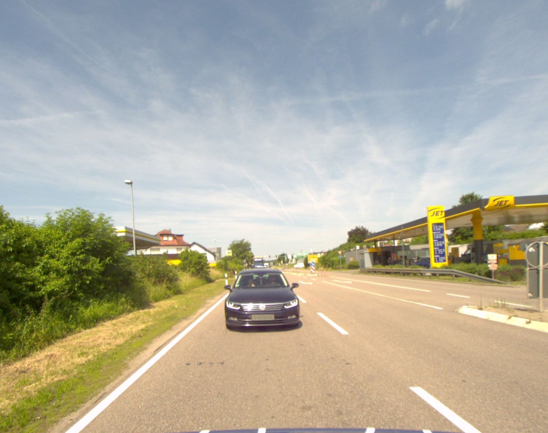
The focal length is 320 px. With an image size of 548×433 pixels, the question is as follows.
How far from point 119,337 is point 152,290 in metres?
7.69

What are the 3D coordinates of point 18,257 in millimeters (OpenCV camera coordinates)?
(-7401, 1210, 8955)

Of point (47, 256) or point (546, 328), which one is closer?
point (546, 328)

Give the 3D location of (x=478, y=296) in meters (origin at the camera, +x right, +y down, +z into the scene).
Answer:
(8.77, 3.46, 13.72)

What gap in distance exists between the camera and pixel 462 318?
852cm

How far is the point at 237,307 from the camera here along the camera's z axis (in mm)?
7192

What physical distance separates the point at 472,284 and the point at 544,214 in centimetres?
1951

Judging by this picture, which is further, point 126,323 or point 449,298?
point 449,298

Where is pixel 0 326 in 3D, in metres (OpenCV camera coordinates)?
(-6.12, 2.46, 6.68)

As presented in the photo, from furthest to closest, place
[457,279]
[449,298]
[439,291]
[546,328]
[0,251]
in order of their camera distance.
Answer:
[457,279], [439,291], [449,298], [0,251], [546,328]

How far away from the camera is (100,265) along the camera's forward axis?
11.4 meters

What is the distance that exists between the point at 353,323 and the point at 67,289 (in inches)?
344

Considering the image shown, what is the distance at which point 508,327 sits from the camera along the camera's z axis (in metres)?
7.13

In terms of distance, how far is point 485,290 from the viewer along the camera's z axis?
16.0 metres

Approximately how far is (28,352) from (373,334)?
764 cm

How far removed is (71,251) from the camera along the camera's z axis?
10.3 m

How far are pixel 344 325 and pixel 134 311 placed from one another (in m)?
8.56

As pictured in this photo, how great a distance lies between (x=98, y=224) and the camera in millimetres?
11541

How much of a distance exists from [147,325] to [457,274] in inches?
765

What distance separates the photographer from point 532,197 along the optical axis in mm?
26700

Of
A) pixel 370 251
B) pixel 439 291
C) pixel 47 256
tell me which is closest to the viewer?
pixel 47 256

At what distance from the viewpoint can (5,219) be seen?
30.2 feet

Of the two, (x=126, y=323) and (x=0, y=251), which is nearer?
(x=0, y=251)
